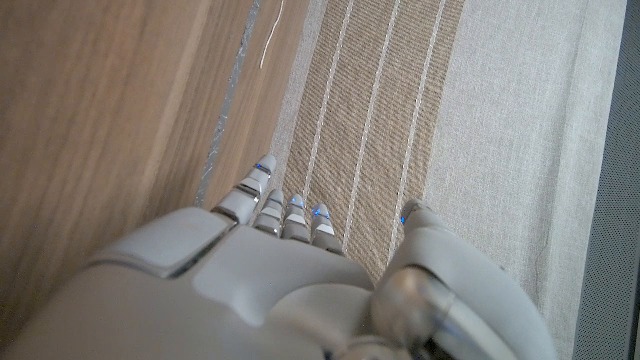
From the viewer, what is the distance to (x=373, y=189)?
48.6 centimetres

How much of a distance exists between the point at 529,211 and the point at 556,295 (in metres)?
0.184

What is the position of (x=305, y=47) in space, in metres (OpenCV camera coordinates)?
(-0.023, -0.286, 0.497)

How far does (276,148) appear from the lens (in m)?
0.471

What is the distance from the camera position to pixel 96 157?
109 millimetres

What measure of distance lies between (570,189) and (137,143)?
0.817m

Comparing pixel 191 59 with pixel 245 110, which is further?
pixel 245 110

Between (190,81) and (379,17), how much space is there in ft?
1.716

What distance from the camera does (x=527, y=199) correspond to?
51.8 cm

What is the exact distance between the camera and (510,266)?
503 millimetres

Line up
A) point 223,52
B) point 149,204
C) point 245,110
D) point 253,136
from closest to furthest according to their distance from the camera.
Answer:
point 149,204 < point 223,52 < point 245,110 < point 253,136

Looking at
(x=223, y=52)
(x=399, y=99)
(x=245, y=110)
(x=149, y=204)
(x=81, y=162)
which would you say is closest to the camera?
(x=81, y=162)

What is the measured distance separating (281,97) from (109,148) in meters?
0.375

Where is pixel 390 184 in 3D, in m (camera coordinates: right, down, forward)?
(0.165, -0.002, 0.490)

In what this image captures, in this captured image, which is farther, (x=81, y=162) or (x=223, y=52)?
(x=223, y=52)

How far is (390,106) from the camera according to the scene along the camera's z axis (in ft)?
1.647

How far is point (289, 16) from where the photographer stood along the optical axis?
1.242 ft

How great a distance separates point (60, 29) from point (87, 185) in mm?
62

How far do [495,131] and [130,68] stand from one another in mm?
662

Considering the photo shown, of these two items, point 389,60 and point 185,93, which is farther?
point 389,60

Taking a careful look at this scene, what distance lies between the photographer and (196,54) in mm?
166

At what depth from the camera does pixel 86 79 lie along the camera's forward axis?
9.5cm

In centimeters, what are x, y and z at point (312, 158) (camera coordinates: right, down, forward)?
(-0.7, -5.4, 47.8)
